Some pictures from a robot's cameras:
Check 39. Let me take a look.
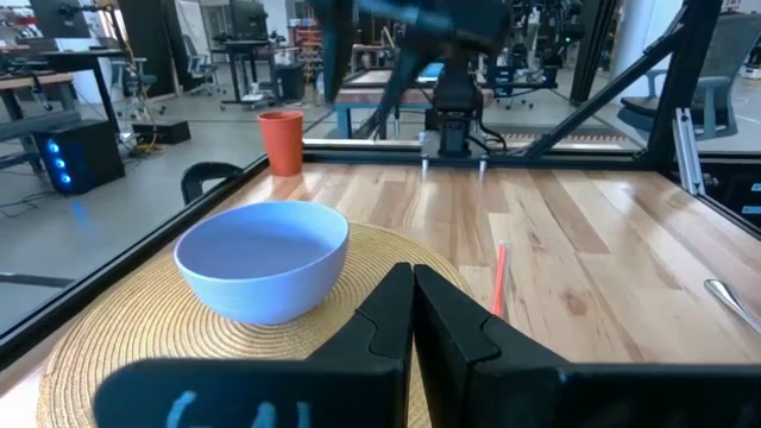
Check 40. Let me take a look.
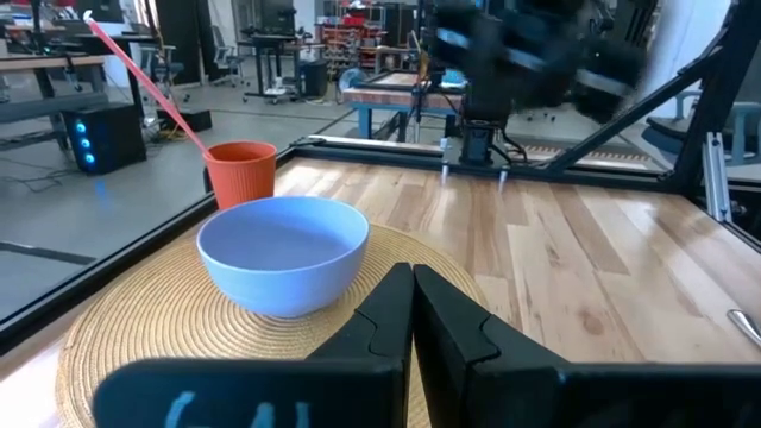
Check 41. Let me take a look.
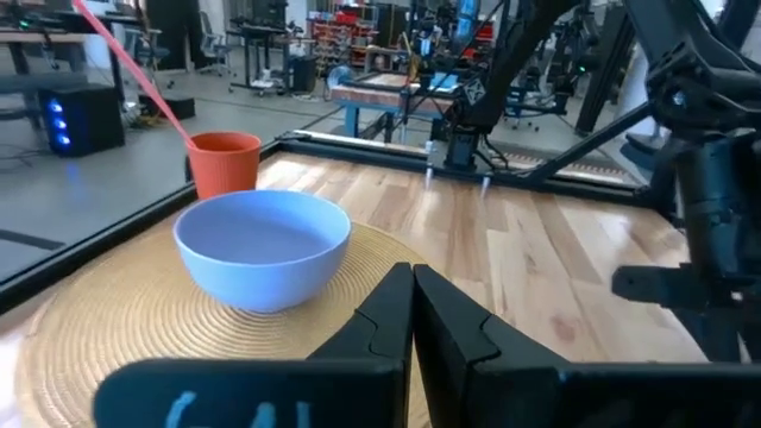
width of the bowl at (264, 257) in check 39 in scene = 13.6 centimeters.
